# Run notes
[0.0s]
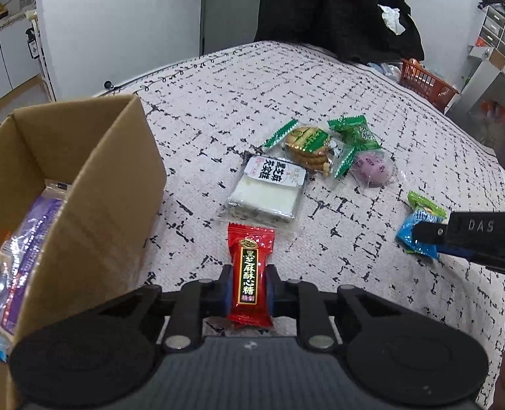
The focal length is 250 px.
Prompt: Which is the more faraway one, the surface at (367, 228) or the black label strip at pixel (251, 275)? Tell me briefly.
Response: Looks like the surface at (367, 228).

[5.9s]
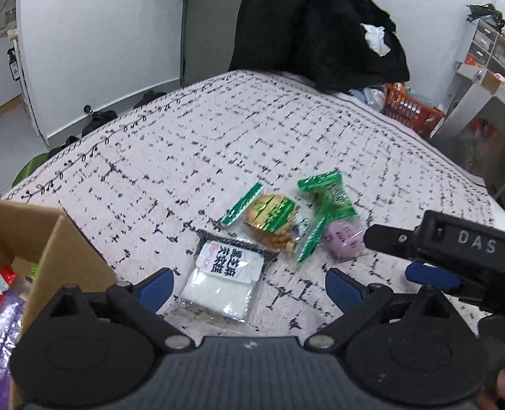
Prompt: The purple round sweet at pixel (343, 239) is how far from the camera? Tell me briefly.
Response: About 0.201 m from the camera.

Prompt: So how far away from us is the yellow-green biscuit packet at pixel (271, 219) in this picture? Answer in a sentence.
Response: I'd estimate 0.213 m.

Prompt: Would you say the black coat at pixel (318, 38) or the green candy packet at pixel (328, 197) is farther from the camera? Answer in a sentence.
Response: I'd go with the black coat.

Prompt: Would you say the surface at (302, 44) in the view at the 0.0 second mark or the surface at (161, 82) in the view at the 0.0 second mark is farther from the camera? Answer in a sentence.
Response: The surface at (302, 44) in the view at the 0.0 second mark is deeper.

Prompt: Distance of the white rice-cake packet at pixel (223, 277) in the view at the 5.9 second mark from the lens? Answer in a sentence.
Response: It's about 0.174 m away.

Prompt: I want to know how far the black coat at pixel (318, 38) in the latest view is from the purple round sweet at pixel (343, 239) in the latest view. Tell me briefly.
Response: About 0.409 m, straight-line.

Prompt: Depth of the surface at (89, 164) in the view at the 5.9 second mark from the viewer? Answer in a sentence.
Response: It's about 0.257 m away.

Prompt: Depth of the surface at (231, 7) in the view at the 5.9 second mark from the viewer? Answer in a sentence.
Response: It's 0.898 m away.

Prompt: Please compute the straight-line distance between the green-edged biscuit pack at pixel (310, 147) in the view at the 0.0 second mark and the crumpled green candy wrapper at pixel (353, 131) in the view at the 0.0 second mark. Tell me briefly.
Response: roughly 0.070 m

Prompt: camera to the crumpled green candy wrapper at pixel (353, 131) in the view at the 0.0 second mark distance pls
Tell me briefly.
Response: Close to 0.250 m.

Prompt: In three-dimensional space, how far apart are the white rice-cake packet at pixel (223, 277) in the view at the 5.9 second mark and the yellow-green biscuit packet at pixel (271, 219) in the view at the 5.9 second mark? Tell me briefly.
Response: Approximately 0.068 m.

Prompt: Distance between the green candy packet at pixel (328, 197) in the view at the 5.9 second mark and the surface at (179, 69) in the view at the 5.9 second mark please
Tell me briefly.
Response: Looks like 1.494 m.

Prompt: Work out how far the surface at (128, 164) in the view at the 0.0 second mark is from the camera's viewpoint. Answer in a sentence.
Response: The camera is 0.123 m from the surface at (128, 164) in the view at the 0.0 second mark.

